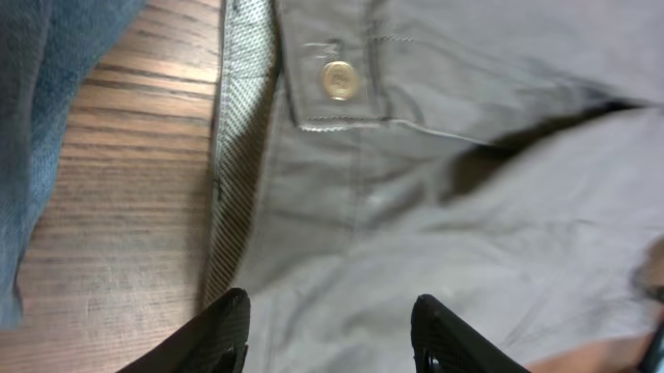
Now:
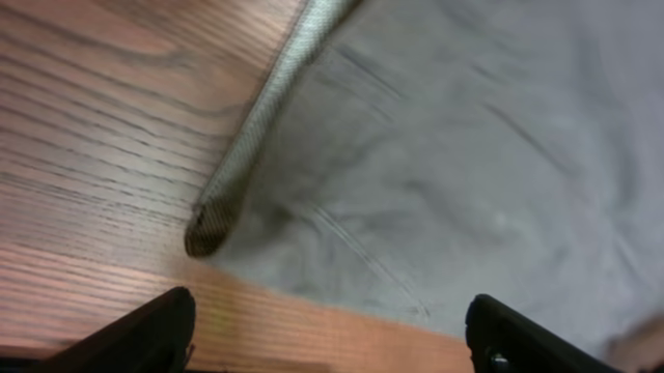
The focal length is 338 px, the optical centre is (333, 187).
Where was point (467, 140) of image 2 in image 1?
hidden
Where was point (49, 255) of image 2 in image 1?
out of view
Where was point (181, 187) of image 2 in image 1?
out of view
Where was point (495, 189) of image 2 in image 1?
hidden
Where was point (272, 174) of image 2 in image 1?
out of view
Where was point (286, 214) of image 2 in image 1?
out of view
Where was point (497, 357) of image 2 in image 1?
on the gripper
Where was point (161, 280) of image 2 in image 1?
out of view
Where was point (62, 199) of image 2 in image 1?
out of view
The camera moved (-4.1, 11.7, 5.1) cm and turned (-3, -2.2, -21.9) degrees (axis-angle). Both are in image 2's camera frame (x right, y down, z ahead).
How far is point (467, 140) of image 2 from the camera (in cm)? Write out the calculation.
Same point in image 1: hidden, so can't triangulate
Depth: about 19.2 cm
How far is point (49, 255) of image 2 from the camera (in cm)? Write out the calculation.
Same point in image 1: out of view, so can't triangulate
Depth: about 16.6 cm
